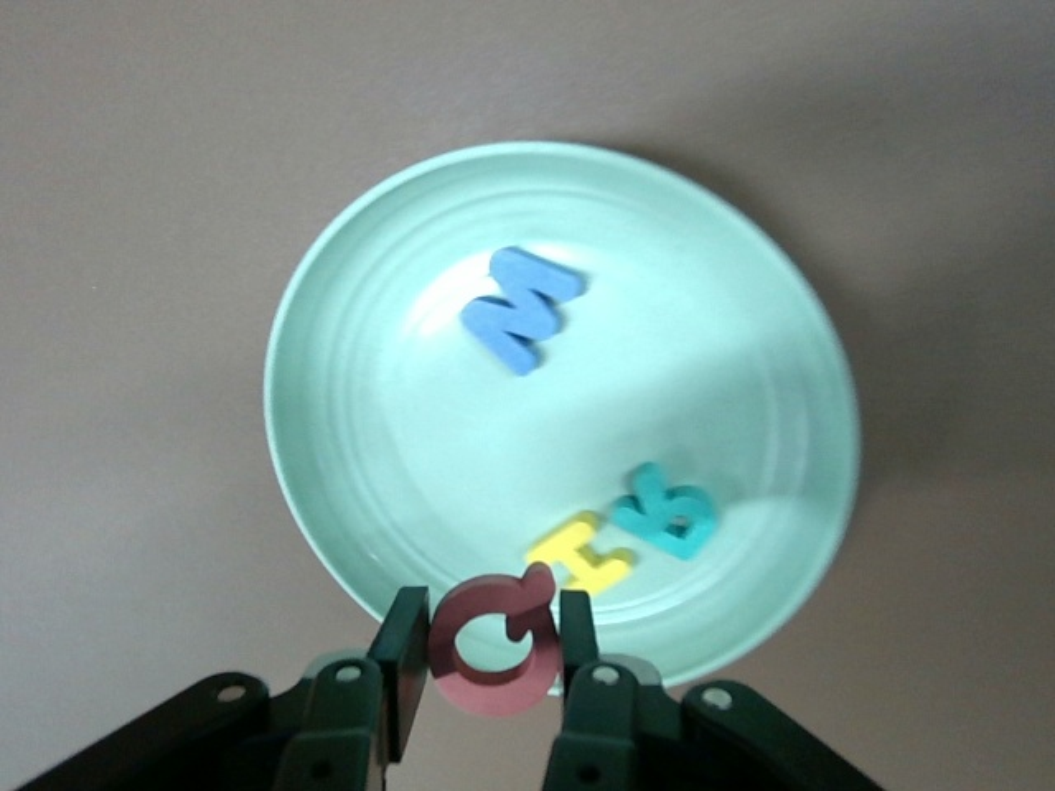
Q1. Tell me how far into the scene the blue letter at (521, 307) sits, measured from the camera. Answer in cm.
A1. approx. 21.7 centimetres

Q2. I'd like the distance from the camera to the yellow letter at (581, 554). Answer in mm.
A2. approx. 241 millimetres

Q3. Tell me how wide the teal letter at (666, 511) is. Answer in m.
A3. approx. 0.031 metres

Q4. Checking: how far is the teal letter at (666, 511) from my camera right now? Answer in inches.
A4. approx. 9.0 inches

